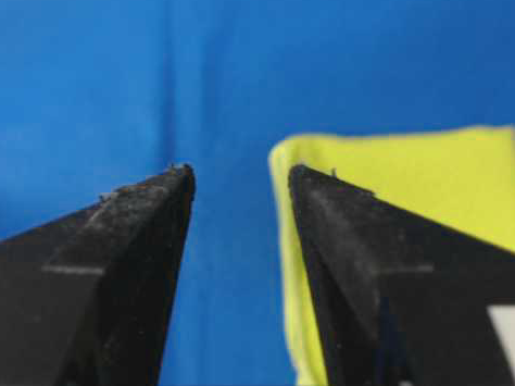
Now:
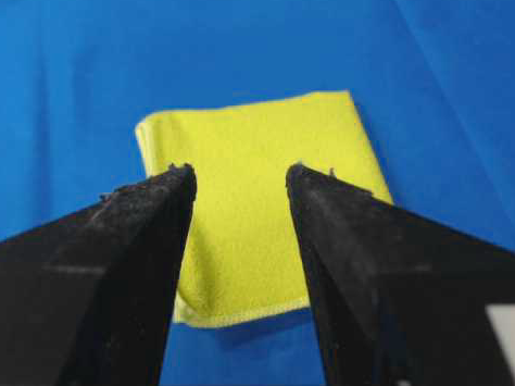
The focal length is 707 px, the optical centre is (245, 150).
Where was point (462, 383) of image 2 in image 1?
on the gripper
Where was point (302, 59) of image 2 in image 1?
[458, 72]
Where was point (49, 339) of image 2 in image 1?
on the gripper
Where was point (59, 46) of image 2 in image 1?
[188, 23]
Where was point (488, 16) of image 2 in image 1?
out of view
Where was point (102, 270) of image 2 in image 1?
on the gripper
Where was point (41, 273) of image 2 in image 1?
on the gripper
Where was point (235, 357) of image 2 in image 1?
out of view
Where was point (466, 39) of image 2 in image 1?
out of view
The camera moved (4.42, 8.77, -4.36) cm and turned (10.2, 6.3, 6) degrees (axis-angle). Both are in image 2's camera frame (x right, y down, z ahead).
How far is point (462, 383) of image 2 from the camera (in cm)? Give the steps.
Match in image 1: it moves with the camera, so can't triangulate
Depth ≈ 7.6 cm
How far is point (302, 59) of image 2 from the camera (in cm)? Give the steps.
Match in image 1: (458, 72)
Lens distortion: small
Without the rotation = (458, 72) rotated by (-10.2, -6.3, -6) degrees = (372, 181)
Shift in y = 181 - 59 = 122 px
Pixels from centre = 181 - 150 = 31 px
Depth = (focal length · move down - pixels from centre · move ahead) / shift = (707 · 8.77 - 31 · (-4.36)) / 122 = (6200.39 - (-135.16)) / 122 = 6335.55 / 122 = 51.9 cm
